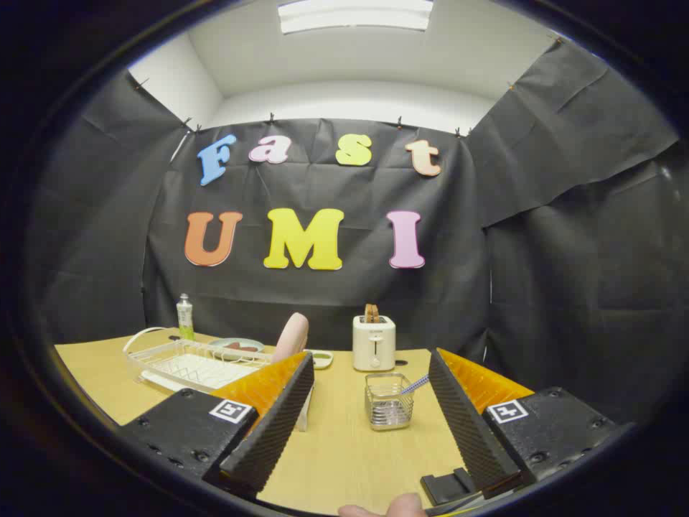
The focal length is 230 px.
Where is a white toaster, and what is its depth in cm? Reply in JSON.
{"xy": [372, 334], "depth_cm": 60.6}
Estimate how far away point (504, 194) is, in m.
0.883
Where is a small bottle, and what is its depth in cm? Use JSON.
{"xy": [184, 307], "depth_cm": 56.6}
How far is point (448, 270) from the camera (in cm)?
103.8
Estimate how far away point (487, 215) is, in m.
1.023
